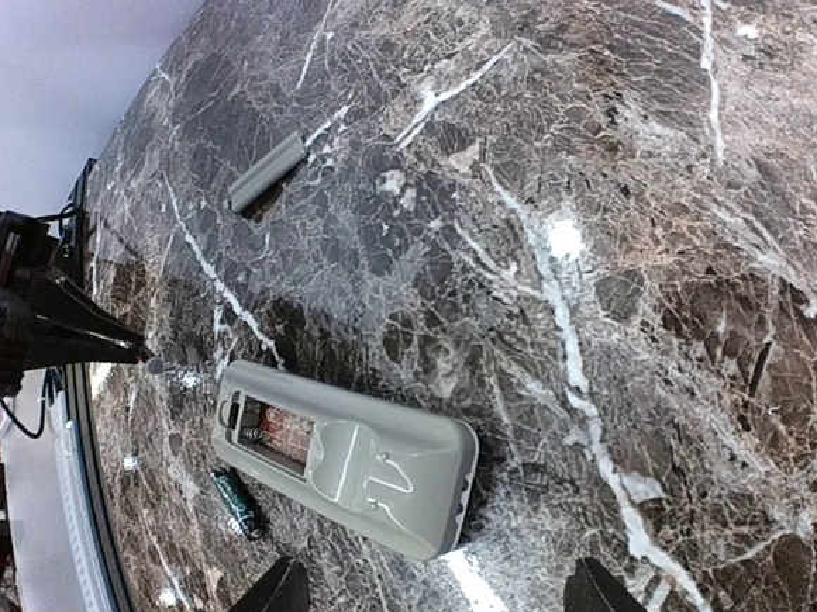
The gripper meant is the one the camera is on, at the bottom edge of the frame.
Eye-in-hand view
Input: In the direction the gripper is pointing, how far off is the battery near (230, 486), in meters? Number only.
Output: 0.100
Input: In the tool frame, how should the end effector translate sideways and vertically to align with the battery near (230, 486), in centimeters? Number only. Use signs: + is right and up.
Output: -10.2, -7.0
